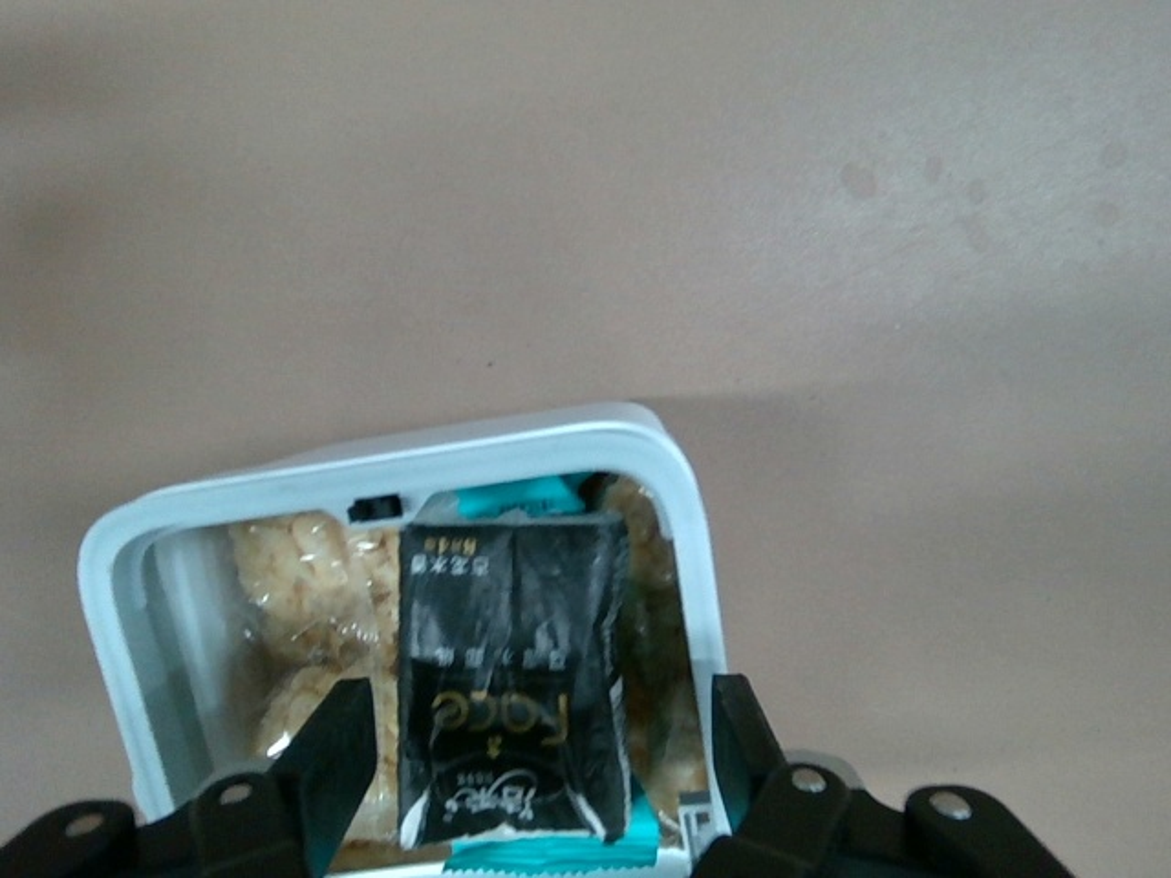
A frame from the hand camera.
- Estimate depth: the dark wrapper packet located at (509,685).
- 16.6 centimeters
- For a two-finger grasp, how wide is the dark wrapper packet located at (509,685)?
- 5.3 centimeters
